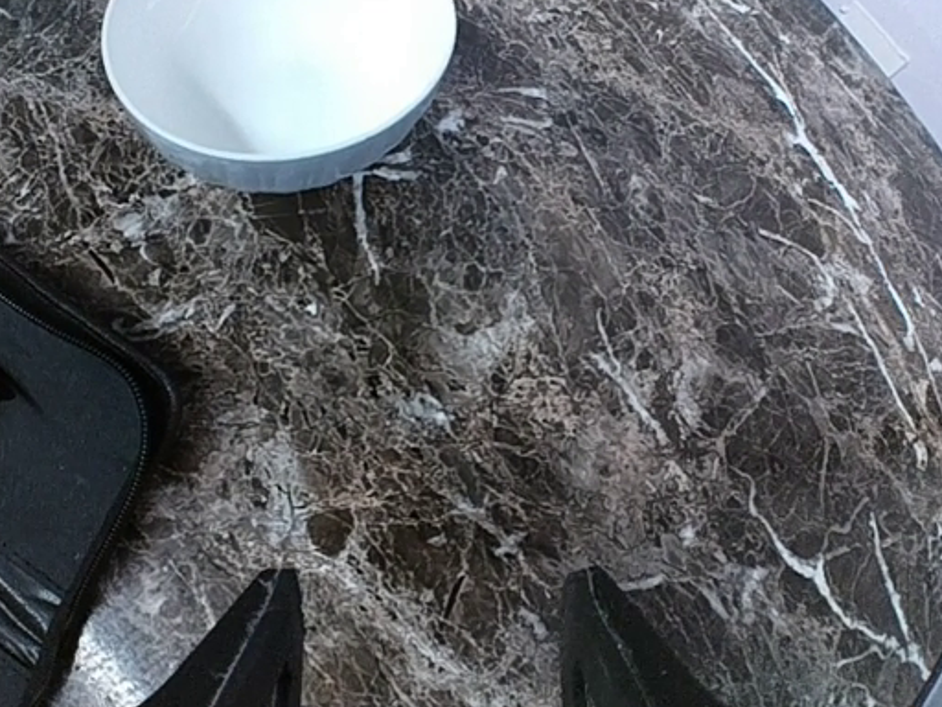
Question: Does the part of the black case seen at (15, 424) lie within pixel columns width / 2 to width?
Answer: No.

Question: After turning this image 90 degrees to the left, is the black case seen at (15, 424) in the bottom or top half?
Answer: Bottom.

